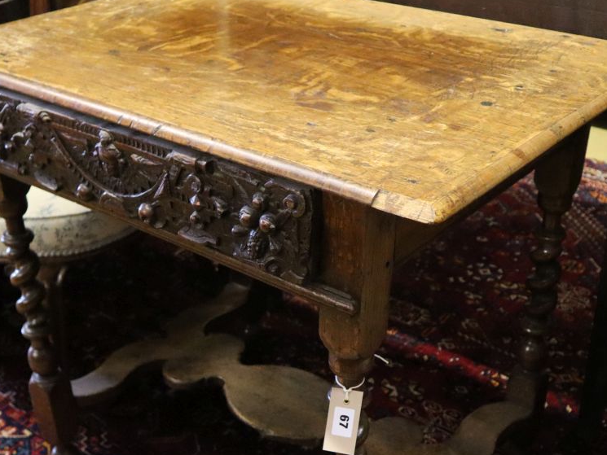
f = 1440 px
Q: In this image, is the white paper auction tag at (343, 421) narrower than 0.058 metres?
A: yes
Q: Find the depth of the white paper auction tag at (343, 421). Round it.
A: 1.9 metres
